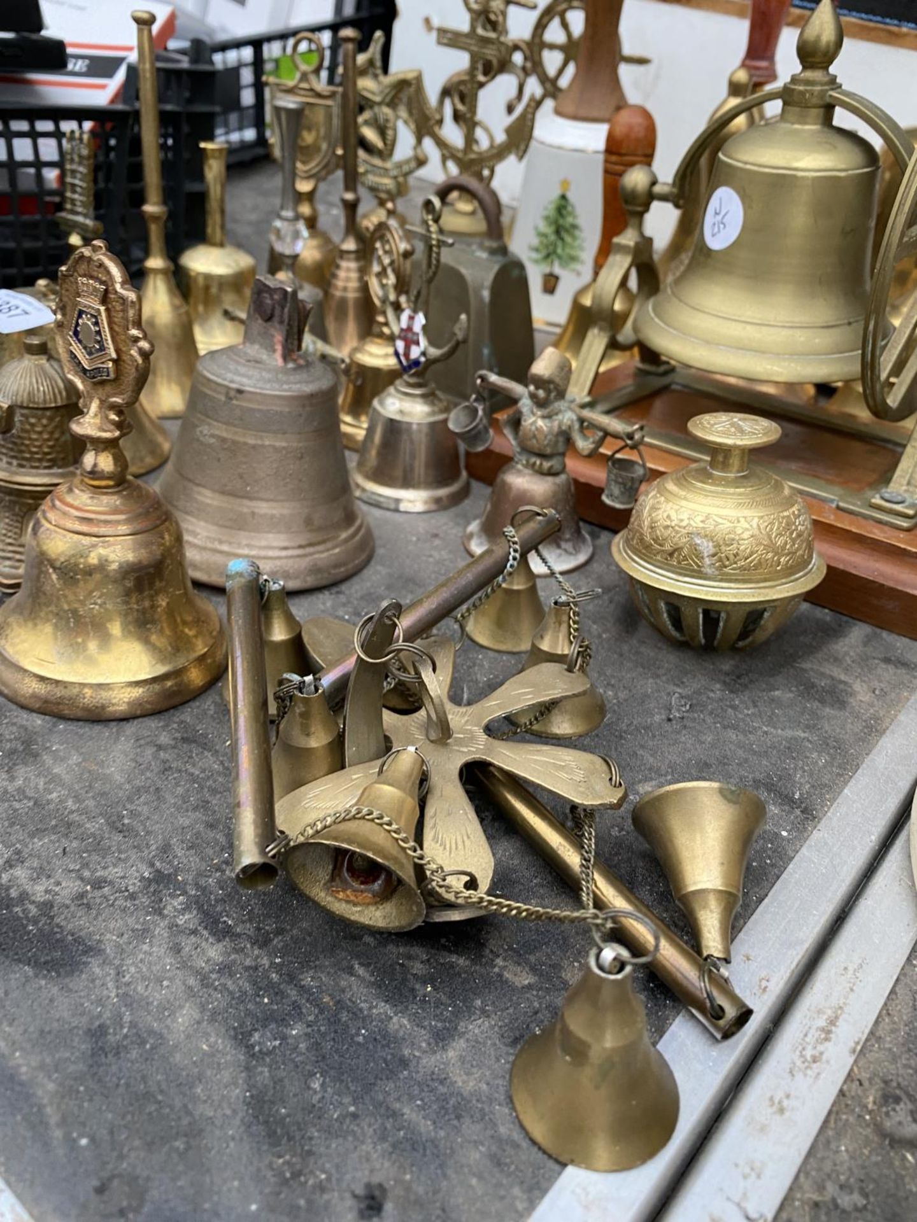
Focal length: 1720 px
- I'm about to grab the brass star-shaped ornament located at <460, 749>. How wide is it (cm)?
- About 9.6 cm across.
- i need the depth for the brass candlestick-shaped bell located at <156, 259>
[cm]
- Its depth is about 72.0 cm.
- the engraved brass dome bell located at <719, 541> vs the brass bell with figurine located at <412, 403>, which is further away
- It would be the brass bell with figurine.
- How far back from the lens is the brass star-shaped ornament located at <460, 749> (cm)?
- 50.8 cm from the camera.
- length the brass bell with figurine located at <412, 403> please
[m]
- 0.123 m.
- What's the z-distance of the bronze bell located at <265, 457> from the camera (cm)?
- 60.3 cm or so.
